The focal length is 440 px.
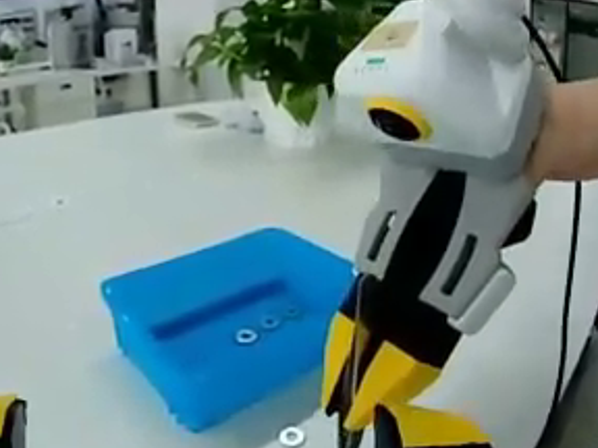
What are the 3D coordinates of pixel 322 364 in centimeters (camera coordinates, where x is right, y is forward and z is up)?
(2.0, 31.0, -10.2)

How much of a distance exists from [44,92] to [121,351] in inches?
103.91

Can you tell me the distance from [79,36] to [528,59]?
11.383 ft

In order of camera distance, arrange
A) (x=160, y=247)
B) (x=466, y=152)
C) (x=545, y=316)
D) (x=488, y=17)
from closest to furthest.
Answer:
(x=488, y=17) < (x=466, y=152) < (x=545, y=316) < (x=160, y=247)

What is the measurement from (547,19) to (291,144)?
565.7 cm

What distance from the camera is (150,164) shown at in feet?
2.339

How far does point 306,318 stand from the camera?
0.354 meters

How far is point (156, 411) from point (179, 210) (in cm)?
32.9

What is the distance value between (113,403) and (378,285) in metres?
0.186

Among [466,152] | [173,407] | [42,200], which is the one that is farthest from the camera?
[42,200]

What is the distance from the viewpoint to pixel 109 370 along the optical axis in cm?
28.0

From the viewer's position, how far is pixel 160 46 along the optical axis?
3.434 meters

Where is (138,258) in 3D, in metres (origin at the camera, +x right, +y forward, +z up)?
(-0.164, 0.428, -0.037)

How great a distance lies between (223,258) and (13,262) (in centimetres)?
24.2

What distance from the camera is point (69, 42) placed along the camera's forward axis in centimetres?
272.4

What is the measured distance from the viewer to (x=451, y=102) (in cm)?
14.7

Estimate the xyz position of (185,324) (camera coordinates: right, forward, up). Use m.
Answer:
(-0.086, 0.329, -0.080)

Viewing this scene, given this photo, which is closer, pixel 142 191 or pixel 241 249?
pixel 241 249

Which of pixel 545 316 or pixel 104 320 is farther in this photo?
pixel 545 316

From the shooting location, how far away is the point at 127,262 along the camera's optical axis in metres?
0.420

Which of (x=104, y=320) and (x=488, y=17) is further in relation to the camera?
(x=104, y=320)

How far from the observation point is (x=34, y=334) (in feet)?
0.978

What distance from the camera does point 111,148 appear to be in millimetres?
799
